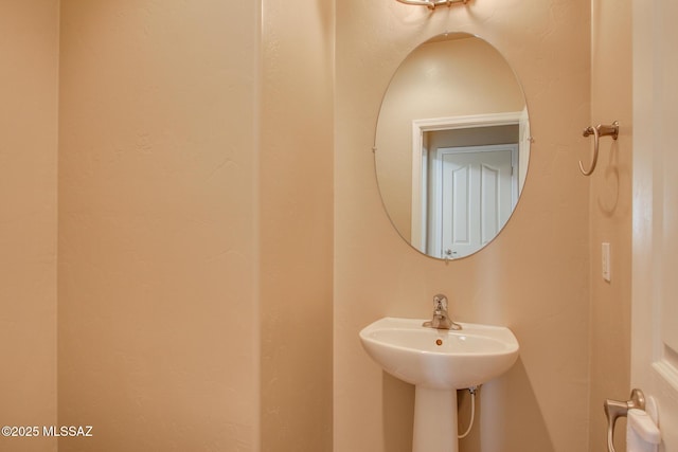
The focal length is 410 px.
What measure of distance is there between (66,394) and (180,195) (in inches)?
30.8

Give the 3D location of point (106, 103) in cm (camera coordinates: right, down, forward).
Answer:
(-74, -39, 132)

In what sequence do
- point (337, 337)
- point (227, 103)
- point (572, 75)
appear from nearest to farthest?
point (227, 103), point (572, 75), point (337, 337)

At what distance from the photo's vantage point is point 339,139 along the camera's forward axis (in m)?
1.75

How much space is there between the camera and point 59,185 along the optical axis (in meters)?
1.39

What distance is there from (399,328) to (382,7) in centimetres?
129

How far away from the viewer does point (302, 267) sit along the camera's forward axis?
1451 mm

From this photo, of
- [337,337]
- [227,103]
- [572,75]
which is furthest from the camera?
[337,337]

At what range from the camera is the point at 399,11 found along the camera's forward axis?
1675 mm

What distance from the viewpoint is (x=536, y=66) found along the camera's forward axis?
1.52m

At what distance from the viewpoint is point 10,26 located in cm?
124

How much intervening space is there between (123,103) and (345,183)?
2.81 feet

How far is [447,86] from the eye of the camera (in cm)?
162

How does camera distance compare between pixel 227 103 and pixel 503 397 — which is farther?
pixel 503 397

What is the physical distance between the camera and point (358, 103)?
1.73 m

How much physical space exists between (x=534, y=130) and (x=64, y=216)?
1.67m

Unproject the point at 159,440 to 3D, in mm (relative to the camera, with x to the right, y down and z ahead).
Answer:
(-538, 645, 1239)

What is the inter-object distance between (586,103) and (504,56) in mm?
335

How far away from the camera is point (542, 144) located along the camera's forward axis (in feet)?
4.96

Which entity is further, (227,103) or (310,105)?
(310,105)

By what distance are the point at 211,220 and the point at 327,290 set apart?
2.12ft

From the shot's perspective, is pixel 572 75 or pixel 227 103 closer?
pixel 227 103

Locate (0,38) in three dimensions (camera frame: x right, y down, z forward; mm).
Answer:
(-990, -548, 1209)
